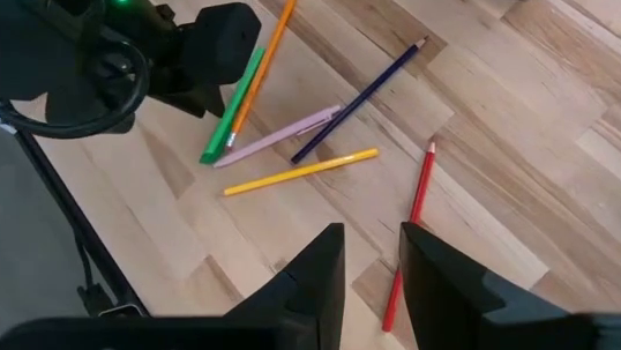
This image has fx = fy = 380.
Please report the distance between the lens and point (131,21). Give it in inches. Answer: 9.1 in
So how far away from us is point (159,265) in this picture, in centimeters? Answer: 40.6 cm
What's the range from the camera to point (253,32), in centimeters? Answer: 25.5 cm
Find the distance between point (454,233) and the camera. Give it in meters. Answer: 0.311 m
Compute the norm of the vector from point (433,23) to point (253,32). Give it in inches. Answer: 7.1 in
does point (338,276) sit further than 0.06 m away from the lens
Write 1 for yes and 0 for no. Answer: 1
